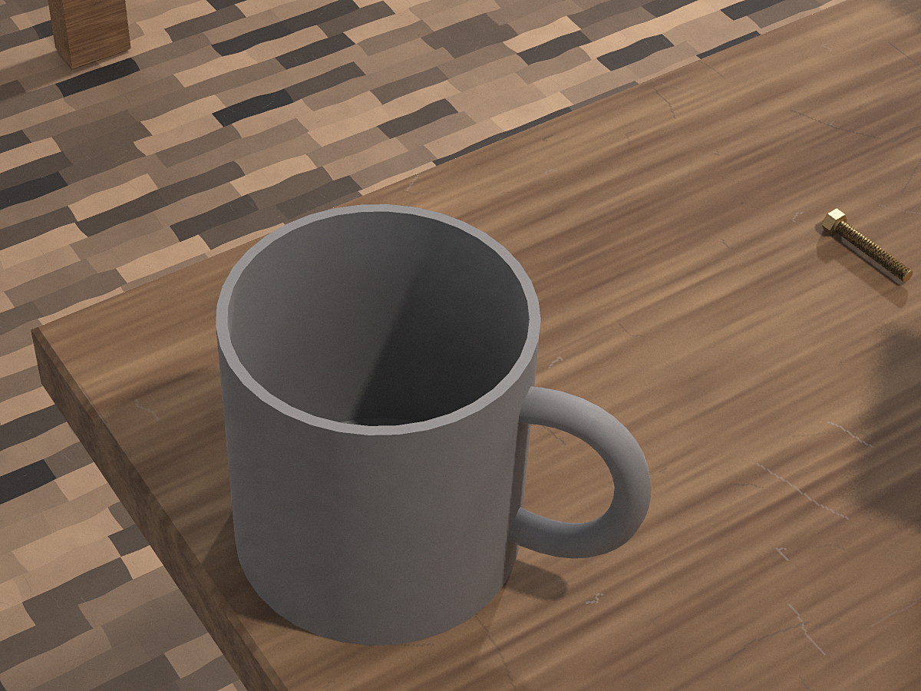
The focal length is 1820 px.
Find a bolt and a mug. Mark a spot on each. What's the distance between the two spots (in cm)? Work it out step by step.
Bolt: pixel (864, 244), depth ≈ 62.9 cm
Mug: pixel (385, 358), depth ≈ 54.9 cm
Gap across the image ≈ 16.7 cm
Depth gap = 62.9 - 54.9 = 8.0 cm
Distance = √(gap across the image² + depth gap²) = √(16.7² + 8.0²) = 18.5 cm
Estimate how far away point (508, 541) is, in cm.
51.7
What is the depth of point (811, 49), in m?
0.714
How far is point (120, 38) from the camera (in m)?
1.964
